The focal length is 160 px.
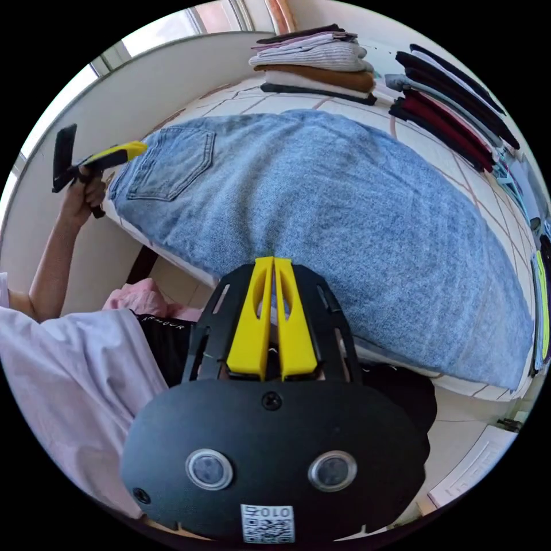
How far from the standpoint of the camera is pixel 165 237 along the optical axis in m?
0.213

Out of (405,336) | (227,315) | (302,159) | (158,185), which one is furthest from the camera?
(158,185)

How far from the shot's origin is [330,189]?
0.520ft

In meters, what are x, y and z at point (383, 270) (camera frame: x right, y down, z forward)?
(0.109, -0.012, 0.140)

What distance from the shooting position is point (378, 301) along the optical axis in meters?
0.139

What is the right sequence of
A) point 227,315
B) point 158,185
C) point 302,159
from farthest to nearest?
point 158,185, point 302,159, point 227,315

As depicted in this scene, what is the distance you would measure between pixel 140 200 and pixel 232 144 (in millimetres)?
201

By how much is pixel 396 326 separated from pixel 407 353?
0.133 feet

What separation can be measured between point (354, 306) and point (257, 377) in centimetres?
12.2

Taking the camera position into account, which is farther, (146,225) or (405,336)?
(146,225)

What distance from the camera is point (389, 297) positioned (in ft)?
0.446

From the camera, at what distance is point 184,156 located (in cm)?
20.9

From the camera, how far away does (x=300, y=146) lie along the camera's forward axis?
0.169 metres

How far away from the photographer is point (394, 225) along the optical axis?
0.462 feet

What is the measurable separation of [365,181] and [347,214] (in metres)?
0.056

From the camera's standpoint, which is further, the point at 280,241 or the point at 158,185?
the point at 158,185

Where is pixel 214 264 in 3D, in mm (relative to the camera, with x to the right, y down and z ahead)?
(-76, -21, 190)

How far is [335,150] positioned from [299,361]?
239 millimetres

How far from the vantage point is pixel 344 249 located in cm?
15.2

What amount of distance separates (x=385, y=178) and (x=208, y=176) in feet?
0.800

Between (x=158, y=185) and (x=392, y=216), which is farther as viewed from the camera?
(x=158, y=185)

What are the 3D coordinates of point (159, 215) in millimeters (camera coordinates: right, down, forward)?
(-193, -110, 210)

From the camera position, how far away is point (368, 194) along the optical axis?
150 mm
